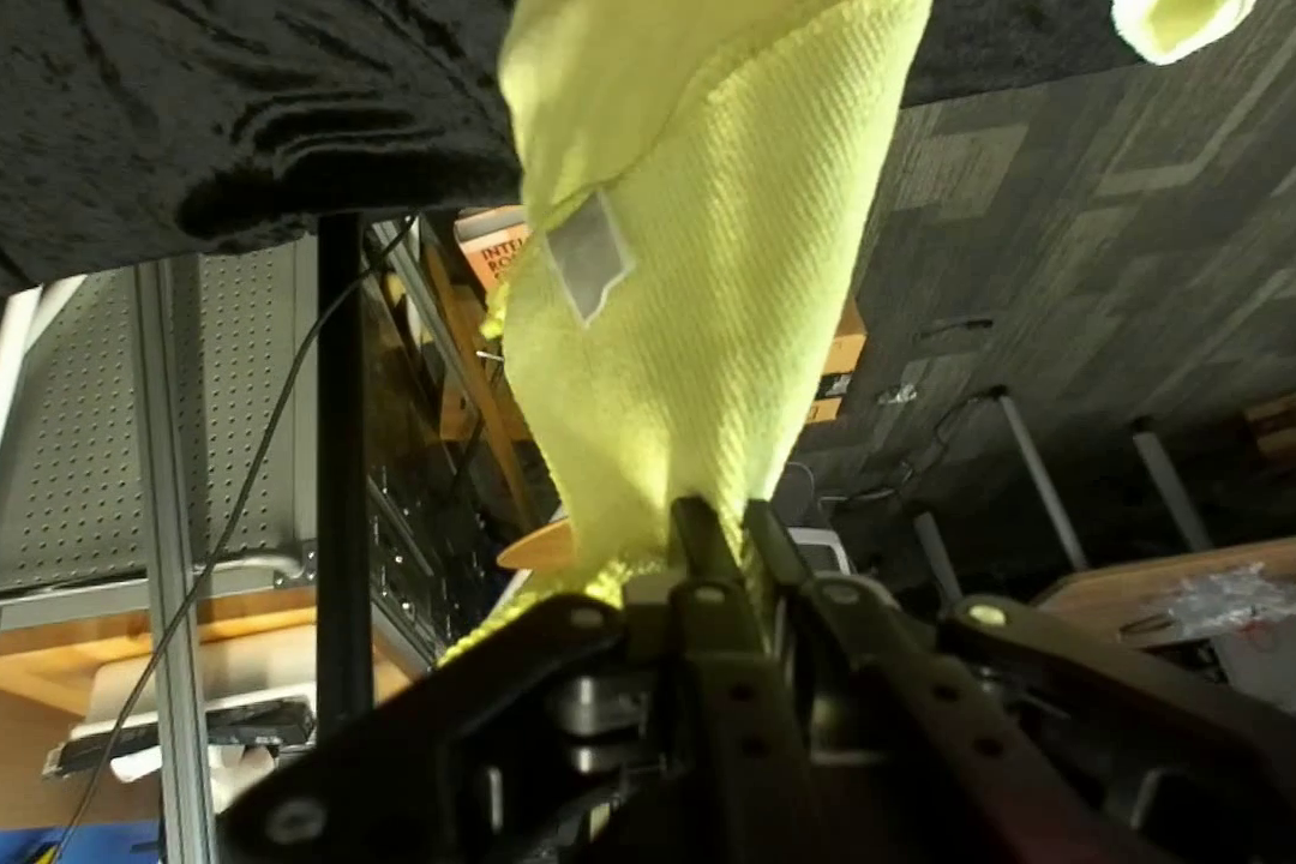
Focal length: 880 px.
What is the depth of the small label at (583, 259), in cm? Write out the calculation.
Real size: about 1.5 cm
Opposite edges: (557, 270), (621, 245)
Apparent size = sqrt((621 - 557)^2 + (270 - 245)^2) = 69 px
Distance from the camera = focal length * real size / apparent size = 880 * 1.5 / 69 = 19.1 cm
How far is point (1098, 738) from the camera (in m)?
0.11
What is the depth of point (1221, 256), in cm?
245.1
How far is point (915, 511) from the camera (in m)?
3.80
